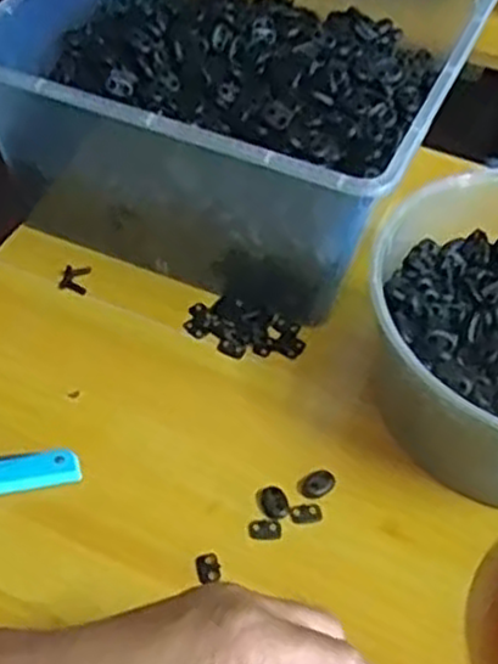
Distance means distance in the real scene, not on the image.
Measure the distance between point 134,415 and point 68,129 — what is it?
21.1cm

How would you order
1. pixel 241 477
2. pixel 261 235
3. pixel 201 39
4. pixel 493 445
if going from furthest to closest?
pixel 201 39
pixel 261 235
pixel 241 477
pixel 493 445

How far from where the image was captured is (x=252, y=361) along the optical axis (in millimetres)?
607

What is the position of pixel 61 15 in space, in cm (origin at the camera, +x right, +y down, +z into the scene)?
(-14.1, -23.6, 68.2)

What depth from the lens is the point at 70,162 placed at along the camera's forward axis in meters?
0.642

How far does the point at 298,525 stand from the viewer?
516mm

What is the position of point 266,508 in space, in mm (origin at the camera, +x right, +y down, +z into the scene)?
(10, 106, 521)

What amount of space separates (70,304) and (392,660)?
1.073 ft

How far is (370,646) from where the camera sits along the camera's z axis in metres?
0.484

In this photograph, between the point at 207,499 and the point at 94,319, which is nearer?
the point at 207,499

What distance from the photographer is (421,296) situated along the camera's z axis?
0.565 m

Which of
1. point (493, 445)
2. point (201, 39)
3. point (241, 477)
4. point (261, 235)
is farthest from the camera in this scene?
point (201, 39)

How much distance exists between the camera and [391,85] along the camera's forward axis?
67.0 cm

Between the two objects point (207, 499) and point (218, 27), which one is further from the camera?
point (218, 27)

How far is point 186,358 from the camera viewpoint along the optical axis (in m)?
0.603

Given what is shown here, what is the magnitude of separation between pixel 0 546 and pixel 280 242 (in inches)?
10.38

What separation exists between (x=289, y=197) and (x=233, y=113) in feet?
0.334

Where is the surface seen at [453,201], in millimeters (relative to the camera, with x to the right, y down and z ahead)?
(134, -85, 602)

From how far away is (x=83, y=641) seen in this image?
332mm

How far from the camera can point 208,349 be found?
61.1cm

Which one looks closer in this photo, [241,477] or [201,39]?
[241,477]

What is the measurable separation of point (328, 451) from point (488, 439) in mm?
108

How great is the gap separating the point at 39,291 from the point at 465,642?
1.211 ft
